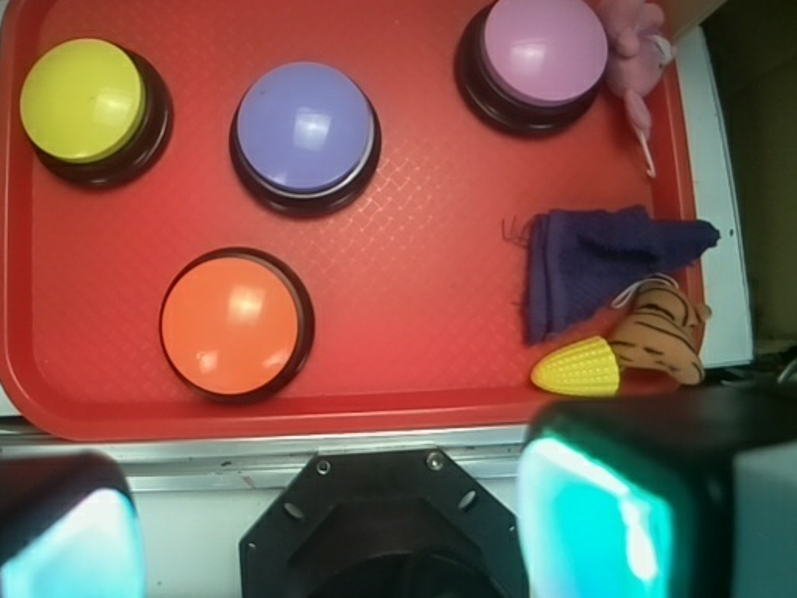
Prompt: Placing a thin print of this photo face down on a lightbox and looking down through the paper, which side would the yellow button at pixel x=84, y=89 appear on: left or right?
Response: right

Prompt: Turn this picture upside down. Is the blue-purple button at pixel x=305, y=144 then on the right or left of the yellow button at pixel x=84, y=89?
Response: left

